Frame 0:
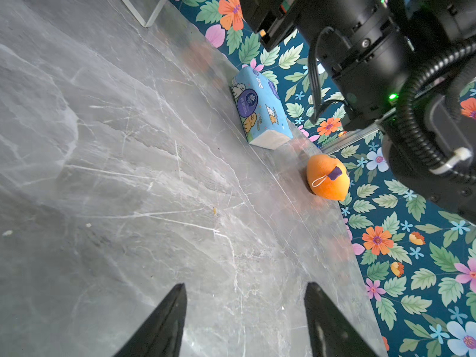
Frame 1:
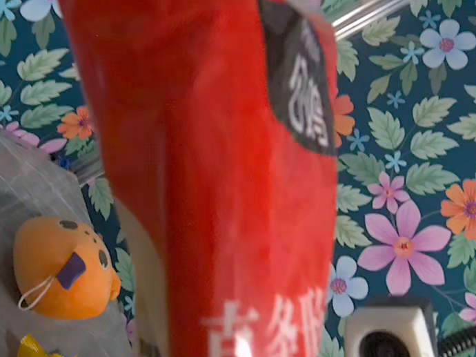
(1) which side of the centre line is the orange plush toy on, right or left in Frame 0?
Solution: Right.
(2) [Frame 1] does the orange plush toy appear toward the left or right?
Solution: Left.
